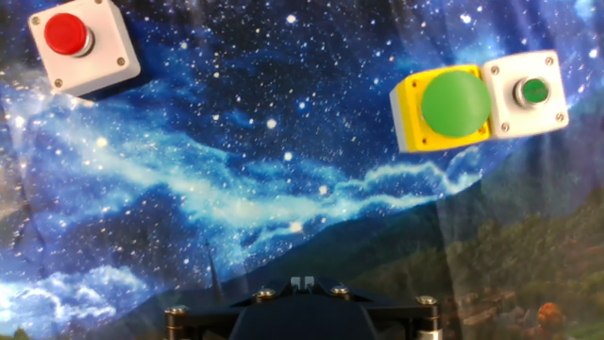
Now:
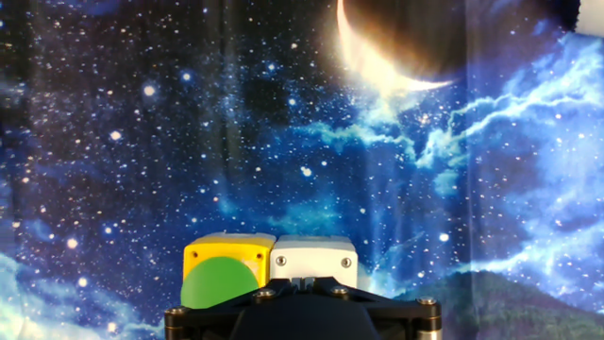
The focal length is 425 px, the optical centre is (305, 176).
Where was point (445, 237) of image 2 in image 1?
[594, 53]
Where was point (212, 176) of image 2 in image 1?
[385, 38]
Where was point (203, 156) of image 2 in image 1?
[373, 22]
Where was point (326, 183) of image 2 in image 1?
[485, 26]
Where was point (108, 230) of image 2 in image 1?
[302, 106]
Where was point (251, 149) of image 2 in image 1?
[415, 8]
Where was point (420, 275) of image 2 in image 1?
[581, 89]
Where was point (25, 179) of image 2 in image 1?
[217, 75]
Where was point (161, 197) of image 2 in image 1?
[344, 67]
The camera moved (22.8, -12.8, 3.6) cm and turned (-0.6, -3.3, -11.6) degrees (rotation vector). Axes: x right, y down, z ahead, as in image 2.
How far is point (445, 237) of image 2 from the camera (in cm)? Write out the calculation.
Same point in image 1: (594, 53)
Lens distortion: small
Without the rotation = (594, 53) rotated by (0.6, 3.3, 11.6) degrees = (653, 109)
Shift in x = 653 - 445 = 208 px
Pixels from centre = 653 - 305 = 348 px
Depth = (focal length * move right - pixels from centre * move ahead) / shift = (425 * 22.8 - 348 * 3.6) / 208 = (9690 - 1252.8) / 208 = 8437.2 / 208 = 40.6 cm
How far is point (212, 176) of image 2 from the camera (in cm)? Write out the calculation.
Same point in image 1: (385, 38)
Lens distortion: small
Without the rotation = (385, 38) rotated by (0.6, 3.3, 11.6) degrees = (438, 53)
Shift in x = 438 - 212 = 226 px
Pixels from centre = 438 - 305 = 133 px
Depth = (focal length * move right - pixels from centre * move ahead) / shift = (425 * 22.8 - 133 * 3.6) / 226 = (9690 - 478.8) / 226 = 9211.2 / 226 = 40.8 cm
